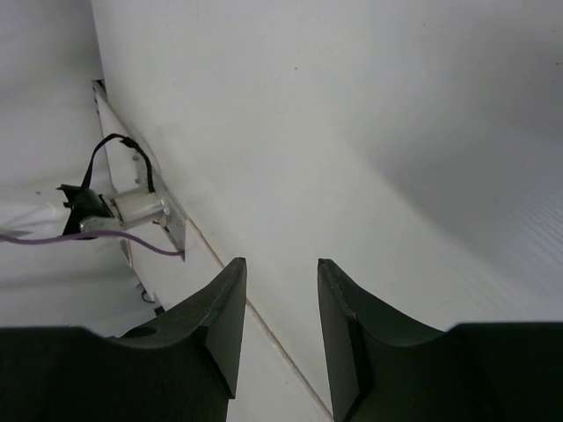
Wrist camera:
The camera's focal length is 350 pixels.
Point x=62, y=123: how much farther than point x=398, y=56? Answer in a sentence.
Subtracting the depth of point x=398, y=56 from that of point x=62, y=123 gives 22.9 in.
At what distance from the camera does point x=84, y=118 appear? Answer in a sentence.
From the viewpoint of this photo, point x=84, y=118 is 31.4 in away.
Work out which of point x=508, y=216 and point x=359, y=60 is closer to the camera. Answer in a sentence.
In the comparison between point x=508, y=216 and point x=359, y=60, the closer to the camera is point x=508, y=216.
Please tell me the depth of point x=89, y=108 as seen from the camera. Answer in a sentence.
Measured from the camera, point x=89, y=108 is 31.0 in away.
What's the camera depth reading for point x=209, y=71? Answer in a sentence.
The image puts point x=209, y=71 at a depth of 13.9 in.
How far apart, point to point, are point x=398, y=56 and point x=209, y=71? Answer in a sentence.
The distance from point x=398, y=56 to point x=209, y=71 is 8.8 in.
